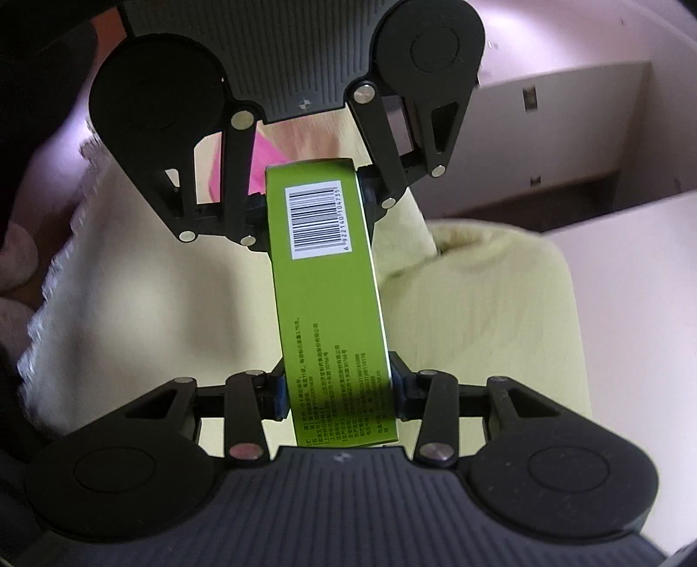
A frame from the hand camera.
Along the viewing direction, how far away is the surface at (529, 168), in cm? 195.5 cm
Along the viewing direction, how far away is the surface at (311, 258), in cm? 10.7 cm
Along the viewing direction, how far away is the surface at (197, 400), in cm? 8.3 cm
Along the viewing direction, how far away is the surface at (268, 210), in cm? 10.9 cm
